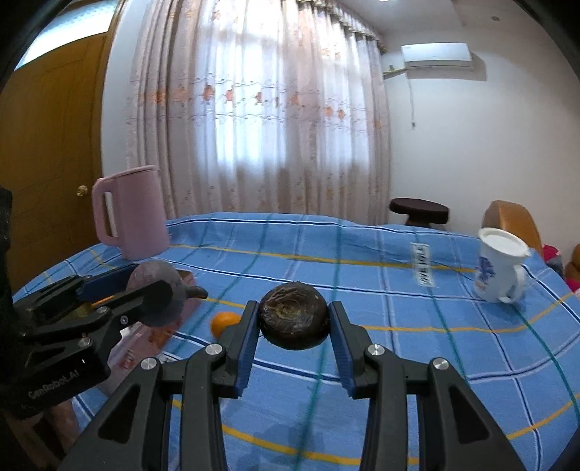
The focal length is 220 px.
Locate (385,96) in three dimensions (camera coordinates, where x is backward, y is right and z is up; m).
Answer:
(-1.868, 1.030, 1.681)

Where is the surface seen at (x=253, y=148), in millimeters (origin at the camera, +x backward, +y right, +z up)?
(-1252, -236, 622)

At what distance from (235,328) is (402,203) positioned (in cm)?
211.7

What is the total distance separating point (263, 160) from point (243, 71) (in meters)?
0.63

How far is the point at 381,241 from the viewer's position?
382 millimetres

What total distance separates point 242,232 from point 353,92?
196.0 centimetres

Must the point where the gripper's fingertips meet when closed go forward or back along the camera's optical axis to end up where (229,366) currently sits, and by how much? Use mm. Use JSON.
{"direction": "back", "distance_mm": 58}

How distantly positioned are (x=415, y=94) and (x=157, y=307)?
109.72 inches

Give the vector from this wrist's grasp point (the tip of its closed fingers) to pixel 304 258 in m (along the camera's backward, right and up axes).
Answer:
(-0.279, 0.021, 0.020)

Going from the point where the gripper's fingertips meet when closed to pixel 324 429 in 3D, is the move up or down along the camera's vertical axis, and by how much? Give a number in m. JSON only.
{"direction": "down", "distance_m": 0.104}

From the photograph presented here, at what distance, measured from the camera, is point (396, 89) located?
185.7 cm

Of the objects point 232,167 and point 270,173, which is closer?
point 232,167

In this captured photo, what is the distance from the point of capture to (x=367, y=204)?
6.850ft

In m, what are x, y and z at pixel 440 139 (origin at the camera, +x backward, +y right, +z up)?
(-1.750, 1.563, 1.158)

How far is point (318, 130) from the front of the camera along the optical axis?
147.5 centimetres

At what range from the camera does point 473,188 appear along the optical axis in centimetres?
165.2

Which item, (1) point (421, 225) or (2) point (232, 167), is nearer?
(2) point (232, 167)

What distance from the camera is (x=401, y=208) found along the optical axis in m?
1.82

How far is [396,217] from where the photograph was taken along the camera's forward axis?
7.537ft

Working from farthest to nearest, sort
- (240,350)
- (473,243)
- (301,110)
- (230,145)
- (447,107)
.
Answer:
(447,107) → (301,110) → (230,145) → (473,243) → (240,350)

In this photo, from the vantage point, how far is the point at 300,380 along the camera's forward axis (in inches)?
7.10

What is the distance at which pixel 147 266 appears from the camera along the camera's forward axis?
5.00 inches

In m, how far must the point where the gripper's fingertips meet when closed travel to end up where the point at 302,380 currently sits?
0.10

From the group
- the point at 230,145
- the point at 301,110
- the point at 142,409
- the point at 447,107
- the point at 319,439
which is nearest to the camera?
the point at 142,409

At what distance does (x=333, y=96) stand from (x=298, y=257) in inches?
66.53

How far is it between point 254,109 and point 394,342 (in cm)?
138.4

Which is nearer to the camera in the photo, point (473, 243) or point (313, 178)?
point (473, 243)
